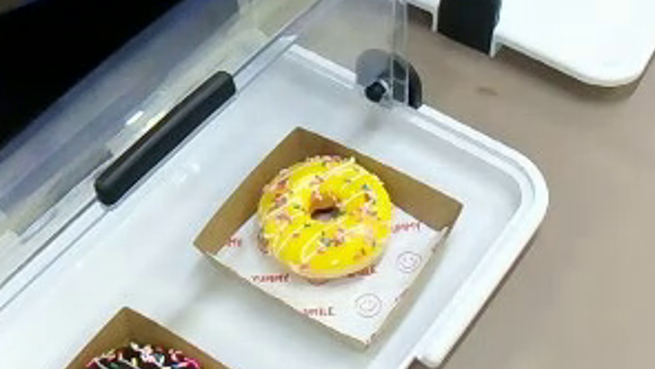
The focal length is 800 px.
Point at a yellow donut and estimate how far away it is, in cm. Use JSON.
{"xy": [320, 245], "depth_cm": 53.5}
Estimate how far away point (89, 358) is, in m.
0.505
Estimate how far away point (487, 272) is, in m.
0.513
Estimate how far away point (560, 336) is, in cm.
50.5
